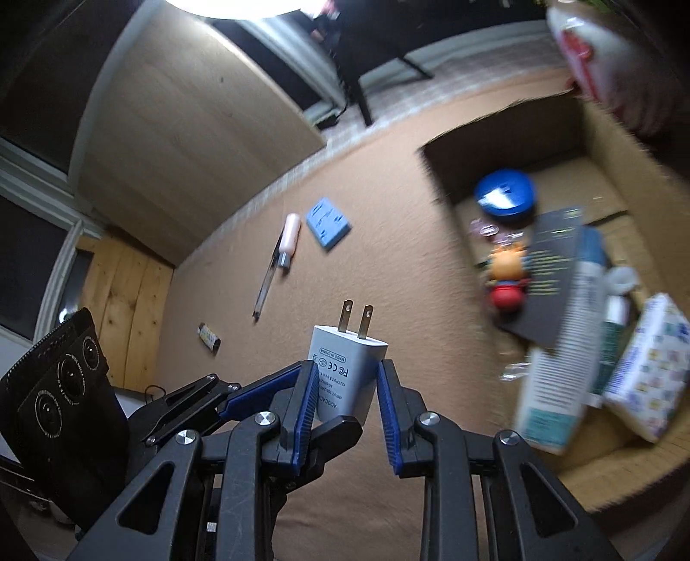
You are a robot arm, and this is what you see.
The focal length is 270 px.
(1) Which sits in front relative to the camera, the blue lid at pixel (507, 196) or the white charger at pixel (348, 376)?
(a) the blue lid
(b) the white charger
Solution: b
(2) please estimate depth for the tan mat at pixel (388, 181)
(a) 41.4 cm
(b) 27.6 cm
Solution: b
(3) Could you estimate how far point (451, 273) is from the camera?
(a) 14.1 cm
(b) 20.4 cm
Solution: b
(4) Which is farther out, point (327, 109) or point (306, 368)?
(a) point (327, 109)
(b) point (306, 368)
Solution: a
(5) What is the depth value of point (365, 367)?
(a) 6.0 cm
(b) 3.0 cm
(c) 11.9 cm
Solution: c
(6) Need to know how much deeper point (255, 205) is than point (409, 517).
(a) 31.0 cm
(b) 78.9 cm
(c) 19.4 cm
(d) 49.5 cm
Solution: a
